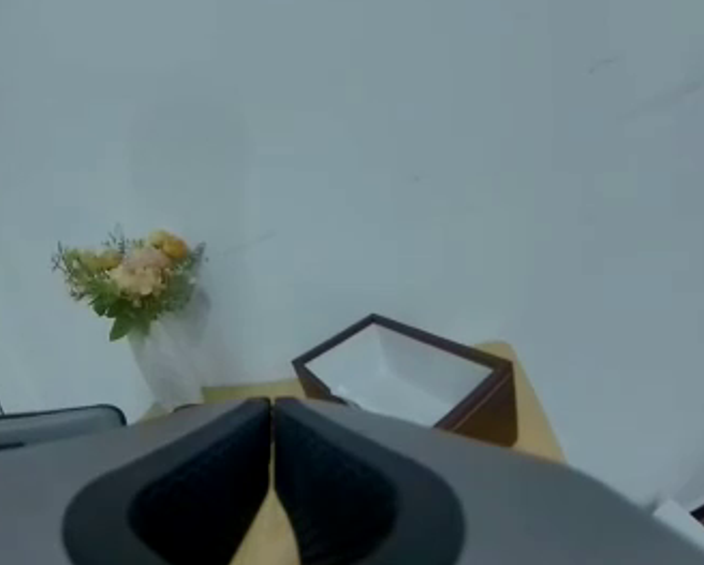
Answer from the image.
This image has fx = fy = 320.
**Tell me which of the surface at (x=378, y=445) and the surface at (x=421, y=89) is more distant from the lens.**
the surface at (x=421, y=89)

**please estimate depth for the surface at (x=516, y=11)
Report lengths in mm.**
around 307 mm

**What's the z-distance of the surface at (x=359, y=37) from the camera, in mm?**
around 338 mm

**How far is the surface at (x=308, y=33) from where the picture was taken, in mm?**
around 340 mm

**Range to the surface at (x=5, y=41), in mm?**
around 348 mm

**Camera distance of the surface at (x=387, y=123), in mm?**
around 371 mm

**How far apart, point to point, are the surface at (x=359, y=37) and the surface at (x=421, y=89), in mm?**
around 100 mm

